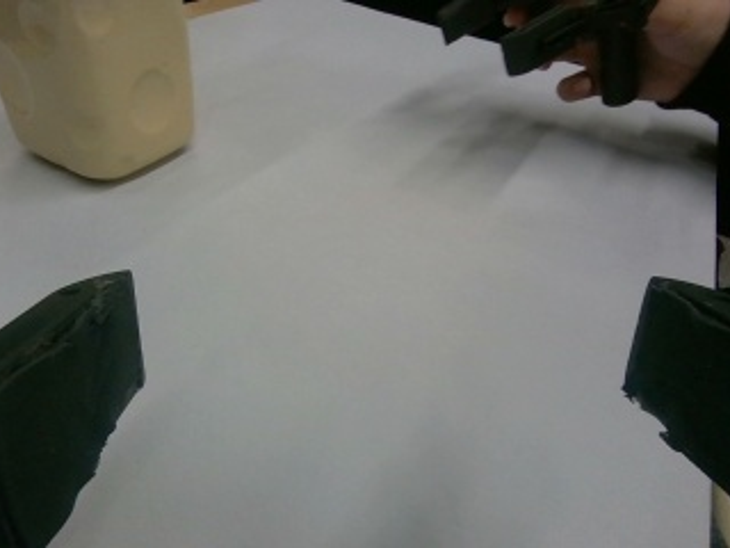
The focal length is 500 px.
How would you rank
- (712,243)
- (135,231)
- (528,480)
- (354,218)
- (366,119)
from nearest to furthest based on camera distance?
1. (528,480)
2. (135,231)
3. (354,218)
4. (712,243)
5. (366,119)

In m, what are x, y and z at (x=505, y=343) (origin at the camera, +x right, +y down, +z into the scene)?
(0.062, 0.031, 0.224)

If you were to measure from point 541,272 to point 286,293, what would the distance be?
0.135 meters

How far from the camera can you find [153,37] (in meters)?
0.244

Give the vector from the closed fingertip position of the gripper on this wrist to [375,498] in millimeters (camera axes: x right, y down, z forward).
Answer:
(0, 72, 51)

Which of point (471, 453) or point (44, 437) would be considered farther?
point (471, 453)

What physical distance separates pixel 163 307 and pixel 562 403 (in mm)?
172

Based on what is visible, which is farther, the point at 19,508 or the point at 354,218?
the point at 354,218

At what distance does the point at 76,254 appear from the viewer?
22.6 cm

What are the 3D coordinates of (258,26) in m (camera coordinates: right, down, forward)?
(-0.111, -0.258, 0.508)

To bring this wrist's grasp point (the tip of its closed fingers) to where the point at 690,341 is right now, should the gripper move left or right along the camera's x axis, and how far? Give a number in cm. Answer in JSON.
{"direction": "right", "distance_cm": 4.5}

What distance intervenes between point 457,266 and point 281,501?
0.486ft

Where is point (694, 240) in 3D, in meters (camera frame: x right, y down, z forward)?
(0.201, -0.020, 0.312)

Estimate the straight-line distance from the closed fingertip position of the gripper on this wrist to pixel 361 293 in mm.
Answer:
123

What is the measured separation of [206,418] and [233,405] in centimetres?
1.1

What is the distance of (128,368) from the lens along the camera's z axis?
8.5 cm

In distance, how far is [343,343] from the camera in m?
0.210

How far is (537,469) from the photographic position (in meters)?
0.181

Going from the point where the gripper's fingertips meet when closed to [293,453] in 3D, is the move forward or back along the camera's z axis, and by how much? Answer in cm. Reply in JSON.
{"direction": "forward", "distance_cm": 5.9}

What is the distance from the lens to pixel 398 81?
1.451 feet

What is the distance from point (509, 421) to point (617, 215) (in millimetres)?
189

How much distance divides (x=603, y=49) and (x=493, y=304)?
20.7 cm

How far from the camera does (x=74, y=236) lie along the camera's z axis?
0.773ft

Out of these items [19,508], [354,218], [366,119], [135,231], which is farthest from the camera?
[366,119]

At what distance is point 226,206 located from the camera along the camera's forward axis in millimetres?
271

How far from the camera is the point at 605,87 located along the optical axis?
1.136ft

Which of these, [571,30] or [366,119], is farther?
[366,119]
